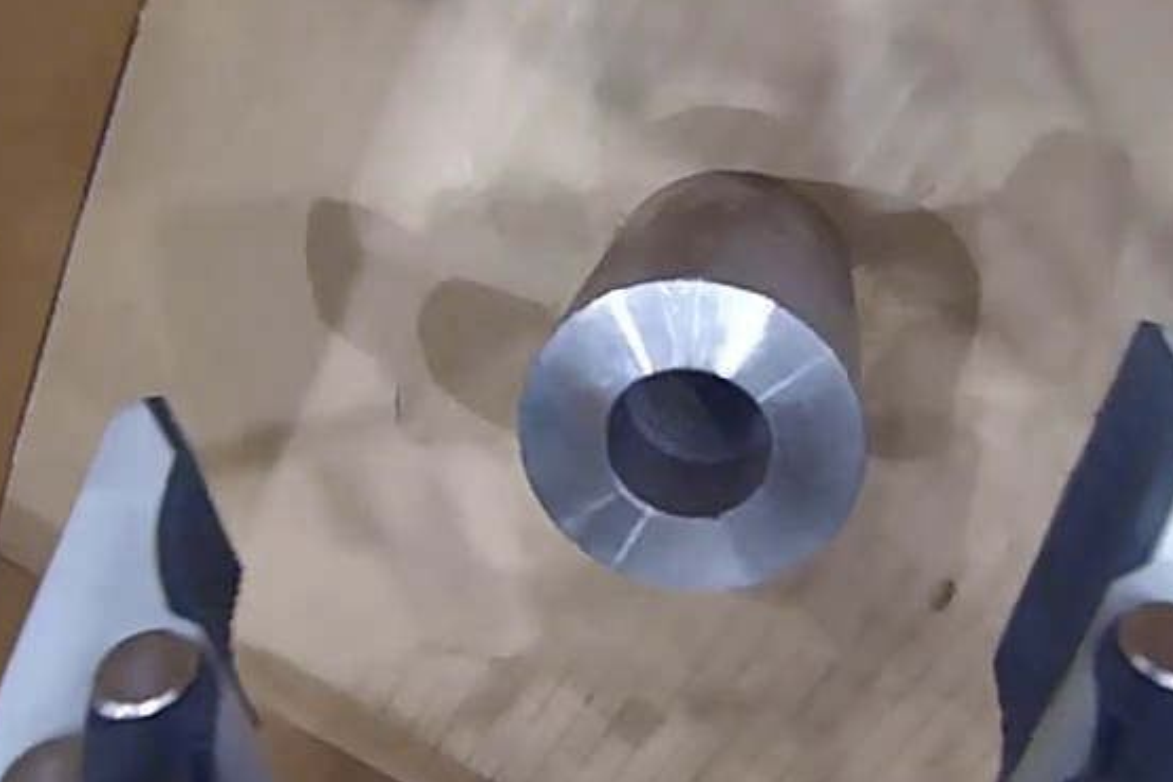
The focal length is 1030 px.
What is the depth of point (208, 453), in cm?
18.9
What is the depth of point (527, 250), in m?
0.165
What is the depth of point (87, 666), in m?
0.085
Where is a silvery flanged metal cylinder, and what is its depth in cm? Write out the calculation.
Position in the image: (687, 419)
Edge pixels: (523, 394), (856, 370)
Apparent size = sqrt((856 - 523)^2 + (394 - 370)^2) = 334 px
Real size ≈ 3.7 cm
Distance from the camera = focal length * real size / apparent size = 1030 * 3.7 / 334 = 11.4 cm
